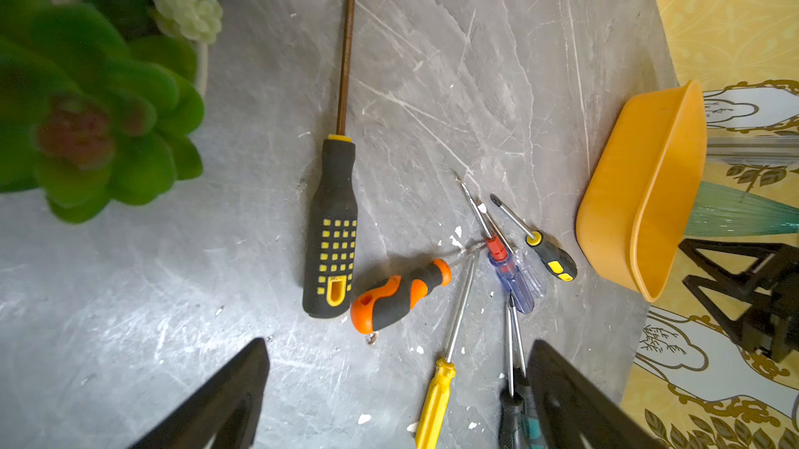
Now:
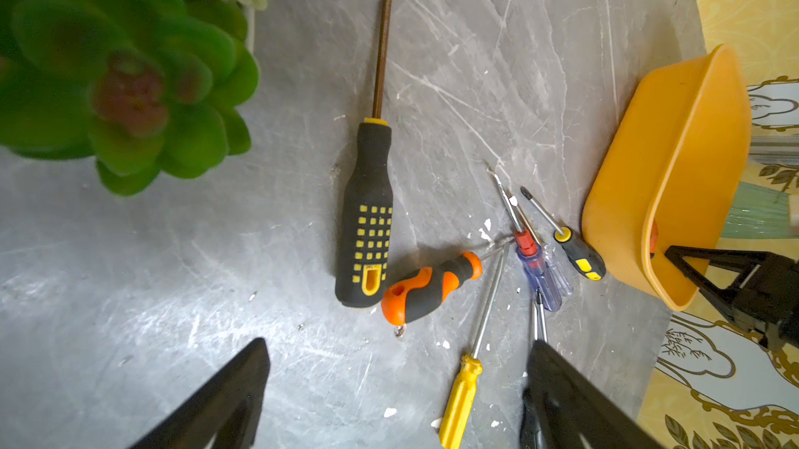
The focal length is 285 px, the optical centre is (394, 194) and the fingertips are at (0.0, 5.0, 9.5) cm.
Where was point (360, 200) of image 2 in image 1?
[323, 215]
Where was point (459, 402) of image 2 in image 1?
[433, 406]
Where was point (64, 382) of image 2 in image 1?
[25, 403]
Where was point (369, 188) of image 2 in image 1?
[332, 203]
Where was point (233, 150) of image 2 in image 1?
[184, 175]
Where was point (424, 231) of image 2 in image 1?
[394, 240]
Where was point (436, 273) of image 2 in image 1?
[404, 281]
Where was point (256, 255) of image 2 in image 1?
[222, 270]
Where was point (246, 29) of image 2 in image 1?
[196, 61]
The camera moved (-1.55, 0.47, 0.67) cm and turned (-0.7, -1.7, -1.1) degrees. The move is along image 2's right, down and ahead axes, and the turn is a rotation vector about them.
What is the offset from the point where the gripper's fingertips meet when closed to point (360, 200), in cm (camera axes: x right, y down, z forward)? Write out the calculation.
In image 1: (323, 215)
Lens distortion: small
With the camera's turn undone = (323, 215) rotated by (0.7, 1.7, 1.1) degrees = (332, 210)
Shift in x = 332 − 360 = -28 px
Pixels from centre = 332 − 394 = -62 px
Depth = (focal length × move right − pixels from centre × move ahead) ÷ shift = (285 × (-1.55) − (-62) × 0.67) ÷ (-28) = (-441.75 − (-41.54)) ÷ (-28) = -400.21 ÷ (-28) = 14.3 cm
Right of the camera = (x − centre x) × depth ÷ focal length = (360 − 394) × 14.3 ÷ 285 = -1.7 cm
Down from the camera = (y − centre y) × depth ÷ focal length = (200 − 194) × 14.3 ÷ 285 = 0.3 cm
From the fingertips = (right, down, depth) − fingertips = (-1.7, 0.3, 14.3) − (0.0, 5.0, 9.5) = (-1.7, -4.7, 4.8) cm
Is that point where the fingertips would close? no
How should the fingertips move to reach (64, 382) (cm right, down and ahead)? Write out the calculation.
In image 1: (25, 403)
Lens distortion: small
With the camera's turn undone = (25, 403) rotated by (0.7, 1.7, 1.1) degrees = (46, 384)
Shift in x = 46 − 64 = -18 px
Pixels from centre = 46 − 394 = -348 px
Depth = (focal length × move right − pixels from centre × move ahead) ÷ shift = (285 × (-1.55) − (-348) × 0.67) ÷ (-18) = (-441.75 − (-233.16)) ÷ (-18) = -208.59 ÷ (-18) = 11.6 cm
Right of the camera ≈ -13.4 cm
Down from the camera ≈ 7.2 cm
From the fingertips = (right, down, depth) − fingertips = (-13.4, 7.2, 11.6) − (0.0, 5.0, 9.5) = (-13.4, 2.2, 2.1) cm
Is that point where the fingertips would close? no
